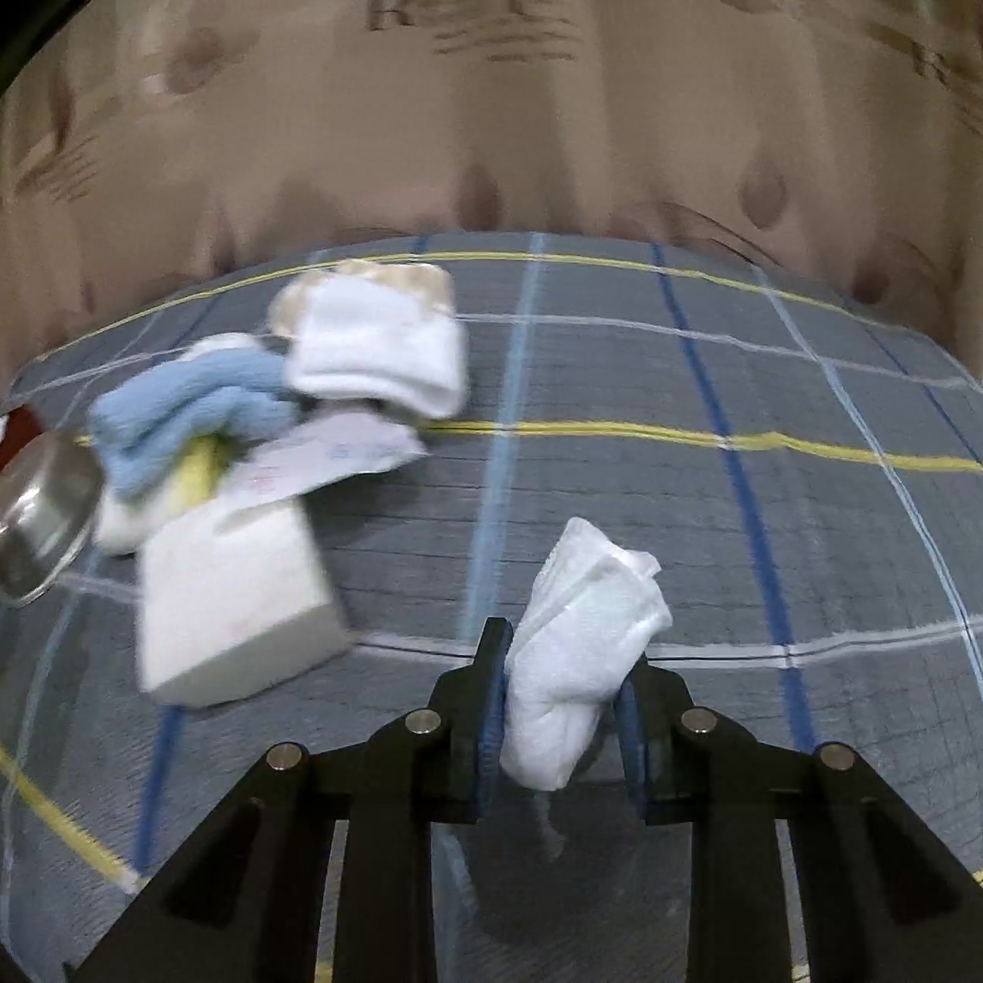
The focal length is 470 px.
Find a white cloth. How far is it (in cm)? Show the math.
Pixel: (594, 609)
Opposite edges: (516, 628), (618, 688)
Size in pixels = √((618 − 516)² + (688 − 628)²) = 118 px
True size ≈ 2.5 cm
Distance = focal length × true size / size in pixels = 470 × 2.5 / 118 = 10.0 cm
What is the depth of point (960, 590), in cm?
15.7
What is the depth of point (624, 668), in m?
0.093
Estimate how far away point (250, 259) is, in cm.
34.6
